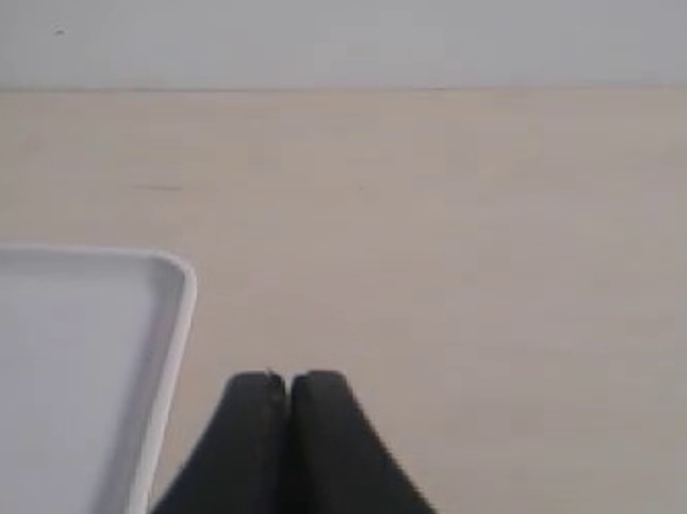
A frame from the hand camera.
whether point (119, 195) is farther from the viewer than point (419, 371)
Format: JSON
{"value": true}
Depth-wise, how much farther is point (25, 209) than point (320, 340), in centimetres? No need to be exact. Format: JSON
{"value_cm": 9}
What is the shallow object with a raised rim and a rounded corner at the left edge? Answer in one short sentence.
It is a tray.
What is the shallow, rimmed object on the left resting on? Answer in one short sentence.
It is resting on a light wooden table.
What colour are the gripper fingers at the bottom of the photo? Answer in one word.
Black
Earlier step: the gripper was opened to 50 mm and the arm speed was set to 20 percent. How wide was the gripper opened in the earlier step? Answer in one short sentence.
The gripper was opened to 50 mm.
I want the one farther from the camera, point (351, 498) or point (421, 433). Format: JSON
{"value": "point (421, 433)"}
